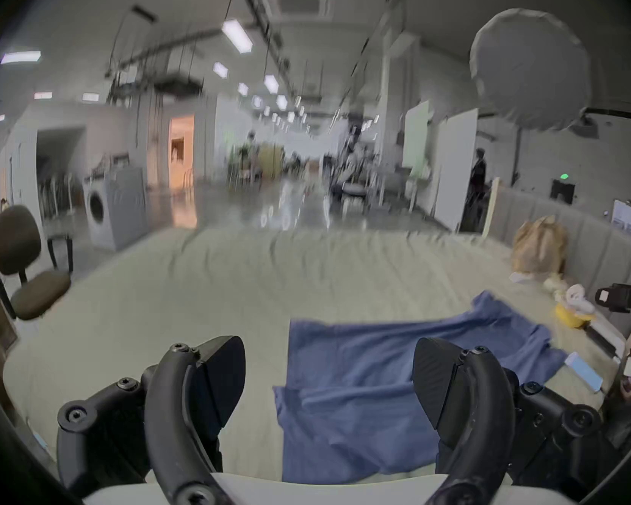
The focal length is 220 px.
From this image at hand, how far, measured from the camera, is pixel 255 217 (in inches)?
128.35

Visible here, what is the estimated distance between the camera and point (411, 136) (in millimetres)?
3626

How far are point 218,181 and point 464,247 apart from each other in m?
7.001

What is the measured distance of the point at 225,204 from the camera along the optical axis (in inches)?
164.70

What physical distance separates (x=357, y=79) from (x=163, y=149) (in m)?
6.820

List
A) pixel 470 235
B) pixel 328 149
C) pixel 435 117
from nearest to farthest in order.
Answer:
pixel 470 235, pixel 435 117, pixel 328 149

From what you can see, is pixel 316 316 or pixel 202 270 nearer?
pixel 316 316

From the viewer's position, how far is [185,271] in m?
0.651

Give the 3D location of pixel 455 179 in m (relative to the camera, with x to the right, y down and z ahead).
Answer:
(2.018, -1.040, 2.572)

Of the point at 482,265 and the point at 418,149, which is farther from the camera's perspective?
the point at 418,149

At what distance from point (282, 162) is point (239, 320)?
23.100 feet

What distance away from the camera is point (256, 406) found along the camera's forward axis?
0.278 meters

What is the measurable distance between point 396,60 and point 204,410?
7110 millimetres

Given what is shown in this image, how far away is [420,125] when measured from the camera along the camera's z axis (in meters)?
3.237

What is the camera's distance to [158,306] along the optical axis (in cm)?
47.4

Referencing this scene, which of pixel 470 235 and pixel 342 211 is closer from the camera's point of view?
pixel 470 235

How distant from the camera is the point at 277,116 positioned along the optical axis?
6.090 metres

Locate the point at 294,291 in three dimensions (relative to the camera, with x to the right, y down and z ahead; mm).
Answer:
(-58, 106, 580)

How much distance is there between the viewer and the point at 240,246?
856mm

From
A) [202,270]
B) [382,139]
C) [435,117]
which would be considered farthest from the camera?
[382,139]

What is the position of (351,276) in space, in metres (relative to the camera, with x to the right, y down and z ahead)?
(0.111, 0.075, 0.656)

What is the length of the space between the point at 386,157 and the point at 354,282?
18.104 ft

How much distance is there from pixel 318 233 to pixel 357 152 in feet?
11.603
